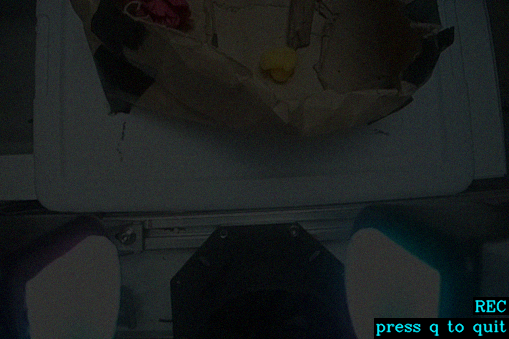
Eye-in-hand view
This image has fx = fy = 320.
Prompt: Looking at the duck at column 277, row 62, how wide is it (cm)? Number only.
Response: 3.2

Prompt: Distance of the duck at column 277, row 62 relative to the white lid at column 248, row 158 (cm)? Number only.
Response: 9.1

